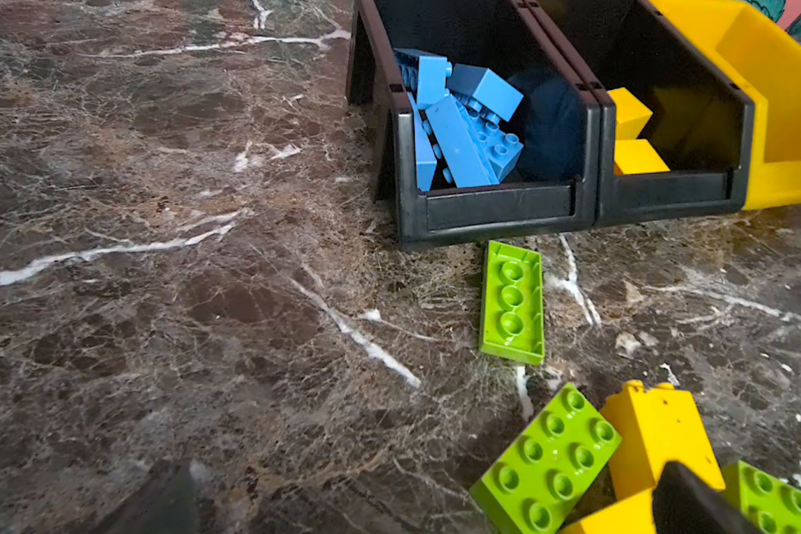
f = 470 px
**Question:** If this image were projected onto a thin screen and watched from behind the screen, would the yellow lego @ x=657, y=421 appear to the right or left of the green brick @ x=532, y=485?
**Answer:** left

**Question:** A helper must lay a rope straight from the camera to one object. Which requires the longest rope, the yellow lego @ x=657, y=421 or the blue lego @ x=476, y=84?
**Answer:** the blue lego

**Question:** If this photo were mirrored top-to-bottom, would the green brick @ x=532, y=485 appear on the left or right of the yellow lego @ x=657, y=421?
**Answer:** left

**Question:** Under the rule 'ignore the green brick @ x=532, y=485 unless it is the farther of it and the blue lego @ x=476, y=84 from the lens', is the green brick @ x=532, y=485 ignored?
**Answer:** yes

